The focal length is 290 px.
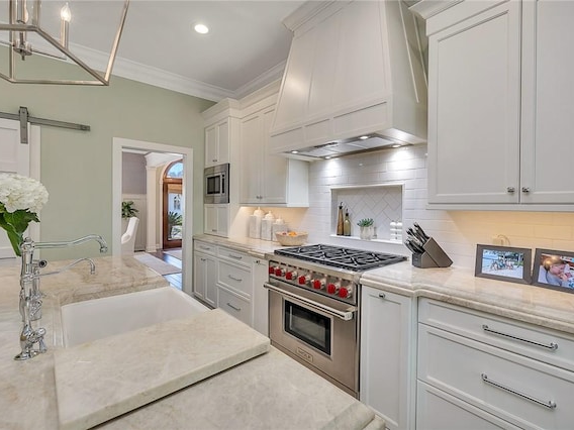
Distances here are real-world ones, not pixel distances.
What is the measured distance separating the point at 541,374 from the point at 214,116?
375 cm

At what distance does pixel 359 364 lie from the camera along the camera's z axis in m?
1.83

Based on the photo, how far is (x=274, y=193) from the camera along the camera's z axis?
3.08 metres

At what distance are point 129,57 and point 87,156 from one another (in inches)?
46.3

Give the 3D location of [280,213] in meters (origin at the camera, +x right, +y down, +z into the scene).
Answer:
(-0.08, -0.02, 3.52)

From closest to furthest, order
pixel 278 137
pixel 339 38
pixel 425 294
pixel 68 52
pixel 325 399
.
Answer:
1. pixel 325 399
2. pixel 68 52
3. pixel 425 294
4. pixel 339 38
5. pixel 278 137

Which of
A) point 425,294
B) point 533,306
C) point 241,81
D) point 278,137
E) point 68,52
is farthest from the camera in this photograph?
point 241,81

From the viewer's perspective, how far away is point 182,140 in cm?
381

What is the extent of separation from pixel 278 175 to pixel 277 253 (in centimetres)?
93

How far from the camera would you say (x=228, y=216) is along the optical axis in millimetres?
3522

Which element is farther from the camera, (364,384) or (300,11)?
(300,11)

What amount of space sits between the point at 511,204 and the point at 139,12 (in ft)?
9.97

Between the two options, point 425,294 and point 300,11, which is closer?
point 425,294

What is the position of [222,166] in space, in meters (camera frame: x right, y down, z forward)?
(-0.79, -0.60, 3.61)

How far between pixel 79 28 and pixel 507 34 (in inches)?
132

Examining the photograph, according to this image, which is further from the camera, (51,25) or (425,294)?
(51,25)

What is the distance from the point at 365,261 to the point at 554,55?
1461 mm

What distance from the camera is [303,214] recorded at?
318cm

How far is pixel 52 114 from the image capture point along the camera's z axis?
2.93 m

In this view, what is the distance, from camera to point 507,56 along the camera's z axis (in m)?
1.51

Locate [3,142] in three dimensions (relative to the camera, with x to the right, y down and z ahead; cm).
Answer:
(-261, -67, 269)

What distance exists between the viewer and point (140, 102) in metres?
3.46

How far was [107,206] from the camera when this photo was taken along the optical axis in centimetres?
328
